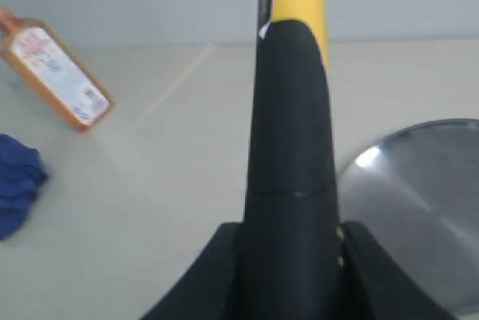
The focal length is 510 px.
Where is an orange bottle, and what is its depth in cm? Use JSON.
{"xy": [30, 45], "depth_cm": 88.0}
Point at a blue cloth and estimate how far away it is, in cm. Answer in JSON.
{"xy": [6, 174], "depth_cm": 83.3}
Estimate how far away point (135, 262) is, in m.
0.586
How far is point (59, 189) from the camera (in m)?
0.826
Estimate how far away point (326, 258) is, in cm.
9.5
